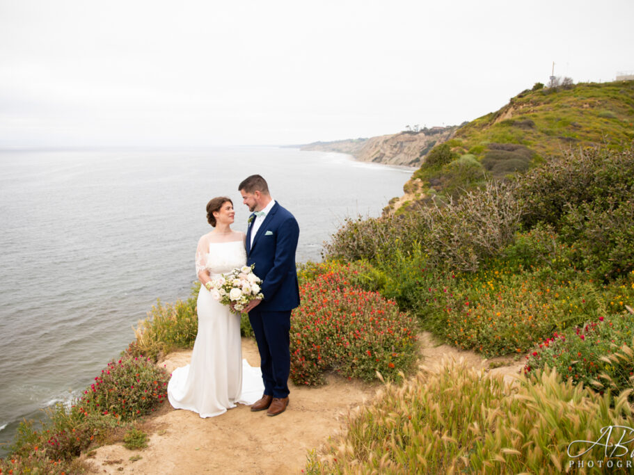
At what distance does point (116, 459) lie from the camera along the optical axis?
4.96 metres

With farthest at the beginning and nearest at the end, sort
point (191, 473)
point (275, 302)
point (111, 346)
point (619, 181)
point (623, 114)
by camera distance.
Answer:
point (623, 114) > point (111, 346) > point (619, 181) > point (275, 302) > point (191, 473)

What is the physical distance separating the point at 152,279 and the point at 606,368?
840 inches

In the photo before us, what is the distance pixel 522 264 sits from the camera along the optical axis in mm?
9128

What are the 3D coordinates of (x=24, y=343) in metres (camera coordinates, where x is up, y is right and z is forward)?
(-3.77, -10.35, 14.65)

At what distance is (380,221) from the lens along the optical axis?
39.4 ft

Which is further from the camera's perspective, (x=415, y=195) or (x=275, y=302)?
(x=415, y=195)

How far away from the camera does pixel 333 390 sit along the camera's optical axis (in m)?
6.46

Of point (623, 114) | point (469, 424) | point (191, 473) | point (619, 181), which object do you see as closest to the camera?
point (469, 424)

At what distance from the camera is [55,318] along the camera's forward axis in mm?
16847

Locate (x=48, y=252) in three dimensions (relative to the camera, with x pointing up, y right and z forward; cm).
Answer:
(-100, -1828, 2820)

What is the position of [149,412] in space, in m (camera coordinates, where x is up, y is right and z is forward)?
(-2.77, -2.64, 6.51)

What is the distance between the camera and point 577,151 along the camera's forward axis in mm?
12252

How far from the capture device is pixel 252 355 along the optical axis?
8230 millimetres

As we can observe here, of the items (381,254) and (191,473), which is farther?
(381,254)

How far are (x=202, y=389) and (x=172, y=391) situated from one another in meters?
0.85

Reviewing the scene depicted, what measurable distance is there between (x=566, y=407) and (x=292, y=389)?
4506 millimetres

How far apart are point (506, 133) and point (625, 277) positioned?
26.0 meters

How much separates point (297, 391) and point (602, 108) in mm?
44472

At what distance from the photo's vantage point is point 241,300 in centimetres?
530

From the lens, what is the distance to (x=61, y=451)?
5697mm

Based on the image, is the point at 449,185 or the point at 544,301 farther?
the point at 449,185

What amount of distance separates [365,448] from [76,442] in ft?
14.5
